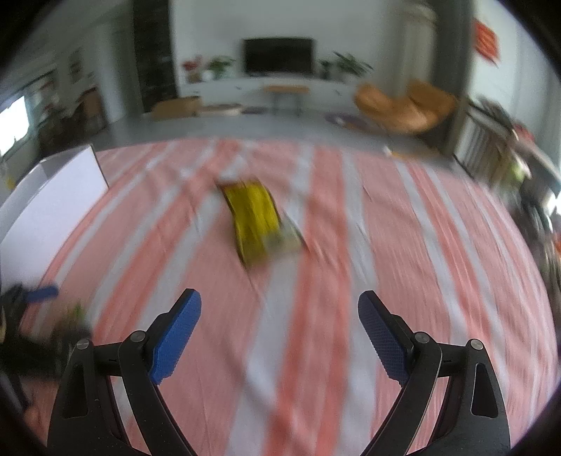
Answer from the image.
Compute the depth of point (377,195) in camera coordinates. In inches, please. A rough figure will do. Point (377,195) sits about 12 inches away.
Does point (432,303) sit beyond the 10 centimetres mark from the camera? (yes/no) Yes.
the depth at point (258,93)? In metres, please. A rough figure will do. Depth: 2.19 metres.
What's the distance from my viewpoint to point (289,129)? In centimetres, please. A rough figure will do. I'd estimate 186 centimetres.
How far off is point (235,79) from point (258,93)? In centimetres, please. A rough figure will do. The distance is about 35 centimetres.
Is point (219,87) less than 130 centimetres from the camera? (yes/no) No.
